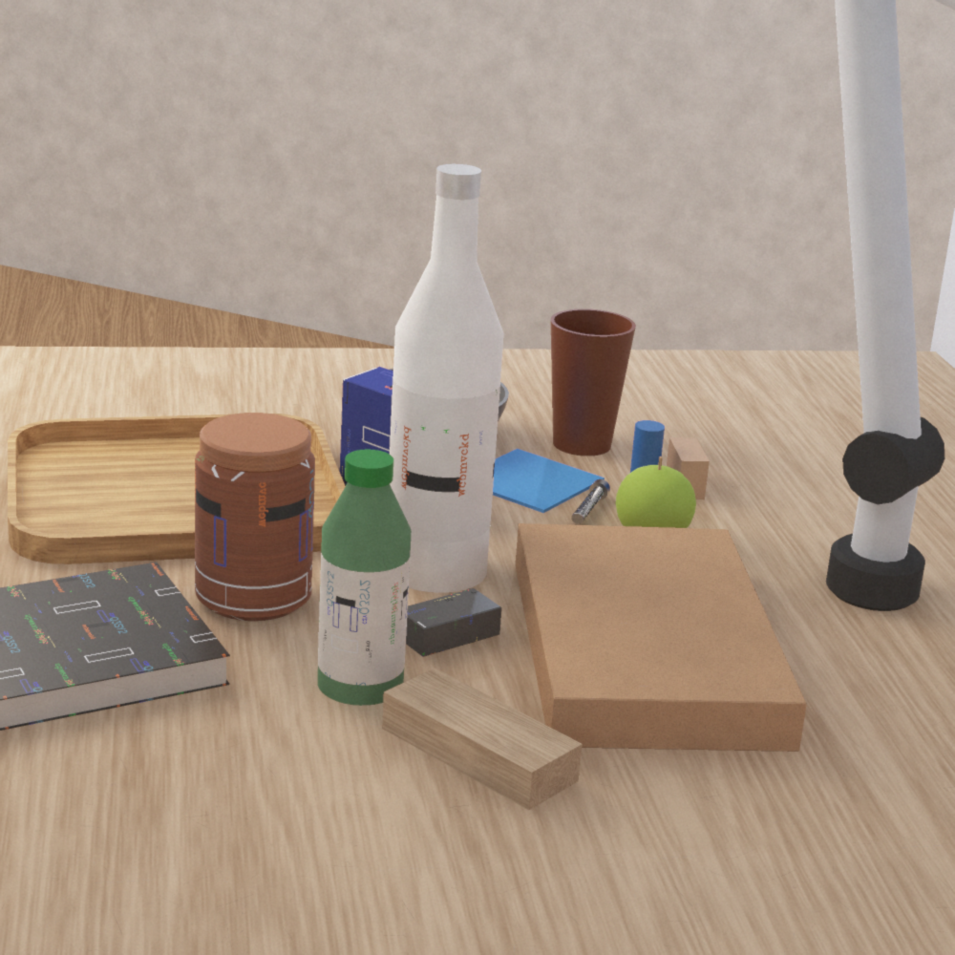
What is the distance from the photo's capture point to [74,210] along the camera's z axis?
4.741m

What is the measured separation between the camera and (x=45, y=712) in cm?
110.6

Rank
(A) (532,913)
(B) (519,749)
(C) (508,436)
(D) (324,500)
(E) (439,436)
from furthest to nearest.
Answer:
(C) (508,436) → (D) (324,500) → (E) (439,436) → (B) (519,749) → (A) (532,913)

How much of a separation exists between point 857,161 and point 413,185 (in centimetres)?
314.5

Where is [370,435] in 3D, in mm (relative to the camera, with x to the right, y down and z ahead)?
(-85, -34, 1429)

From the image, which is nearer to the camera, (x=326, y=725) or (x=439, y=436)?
(x=326, y=725)

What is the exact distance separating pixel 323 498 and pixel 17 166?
3.611 metres

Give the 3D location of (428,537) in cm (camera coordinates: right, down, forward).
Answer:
(-3.5, 4.3, 128.1)

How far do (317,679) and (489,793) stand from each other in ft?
0.533

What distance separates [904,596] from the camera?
1310mm

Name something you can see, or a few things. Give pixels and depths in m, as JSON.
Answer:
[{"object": "jar", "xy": [254, 516], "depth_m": 1.203}, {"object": "bottle", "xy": [364, 585], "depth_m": 1.113}]

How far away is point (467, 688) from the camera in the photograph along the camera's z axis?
3.686ft

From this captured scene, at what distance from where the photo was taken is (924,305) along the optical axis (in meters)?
3.910

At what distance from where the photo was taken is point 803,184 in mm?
3928

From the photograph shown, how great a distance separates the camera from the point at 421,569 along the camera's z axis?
1292mm

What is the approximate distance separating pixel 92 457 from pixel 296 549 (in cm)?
31.9

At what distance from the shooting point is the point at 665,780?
1.088m

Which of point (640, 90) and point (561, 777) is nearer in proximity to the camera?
point (561, 777)
